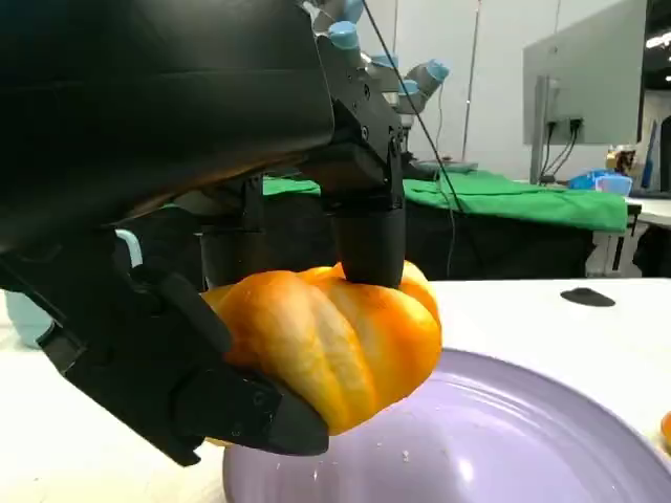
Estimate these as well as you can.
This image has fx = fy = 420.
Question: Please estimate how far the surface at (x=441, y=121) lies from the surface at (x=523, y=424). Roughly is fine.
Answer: 202 cm

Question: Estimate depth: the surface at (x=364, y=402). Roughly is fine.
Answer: 12 cm

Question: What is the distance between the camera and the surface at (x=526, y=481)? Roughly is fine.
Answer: 20 cm

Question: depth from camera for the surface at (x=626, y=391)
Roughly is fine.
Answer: 29 cm

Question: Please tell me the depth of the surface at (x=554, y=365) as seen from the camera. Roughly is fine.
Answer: 33 cm

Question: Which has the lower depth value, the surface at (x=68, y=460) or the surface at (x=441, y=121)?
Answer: the surface at (x=68, y=460)

